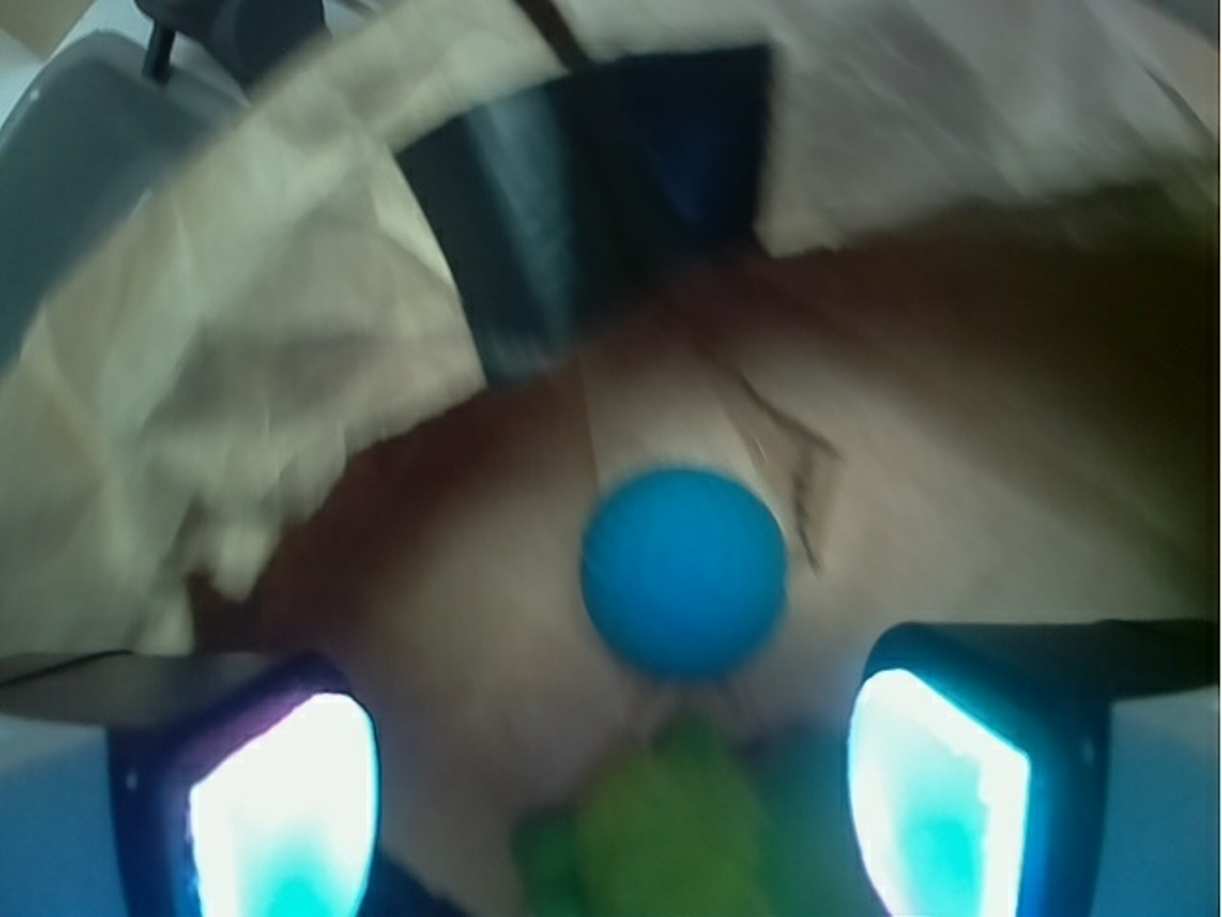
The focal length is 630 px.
Question: Do you know how wide the blue ball is? Use cm. Return JSON.
Answer: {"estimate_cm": 4}

Question: Depth of the blue ball from the viewer? Use cm. Return JSON.
Answer: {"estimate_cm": 11}

Question: How far away from the viewer does the green plush toy sit? Use cm. Return JSON.
Answer: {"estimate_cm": 11}

Question: Please estimate how far the green plush toy at (659, 824) lies from the blue ball at (686, 570). Use cm. Return JSON.
Answer: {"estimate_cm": 5}

